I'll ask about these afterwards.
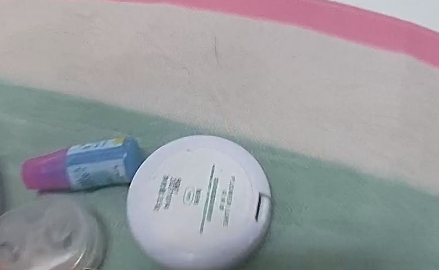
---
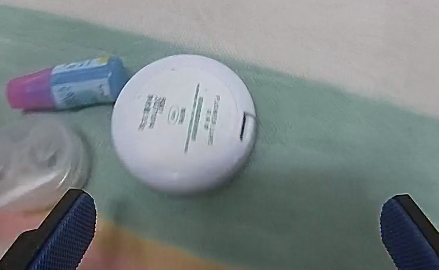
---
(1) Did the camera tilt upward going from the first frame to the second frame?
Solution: No
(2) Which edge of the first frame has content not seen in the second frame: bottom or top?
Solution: Top
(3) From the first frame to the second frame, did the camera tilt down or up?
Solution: Down
